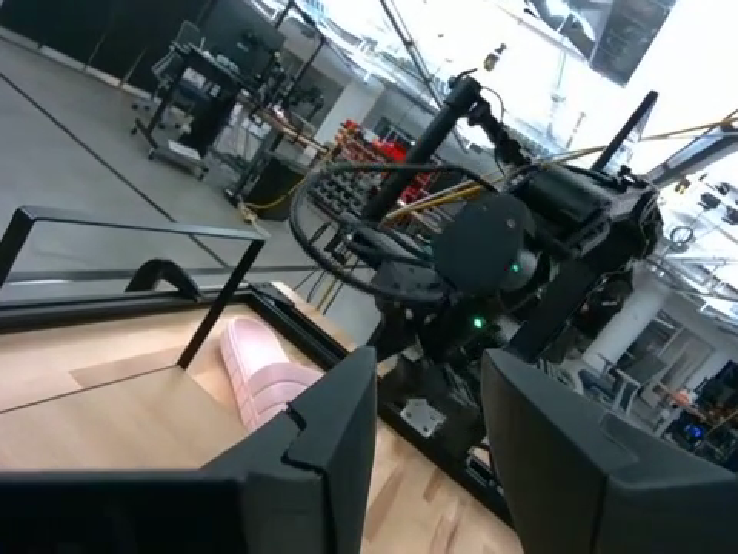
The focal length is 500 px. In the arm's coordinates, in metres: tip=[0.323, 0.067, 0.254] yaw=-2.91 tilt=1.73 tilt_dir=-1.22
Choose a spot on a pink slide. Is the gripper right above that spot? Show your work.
Pink slide: pixel (269, 379)
Spot straight below the gripper: below the image
Offset right in the image ≈ -0.024 m
Offset up in the image ≈ 0.401 m
Image right, in the arm's axes = (cos(yaw), sin(yaw)) = (cos(-2.91), sin(-2.91)) = (-0.973, -0.230)
Image up, in the arm's axes = (-sin(yaw), cos(yaw)) = (0.230, -0.973)
Move = offset right × image right + offset up × image up = -0.024 × (-0.973, -0.230) + 0.401 × (0.230, -0.973) = (0.116, -0.385) m
Target = tip + move = (0.323, 0.067) + (0.116, -0.385) = (0.439, -0.318) m
Length of the move = √(0.116² + (-0.385)²) = 0.402 m
Lined up (within 0.02 m)? 0.402 ≥ 0.02, so no
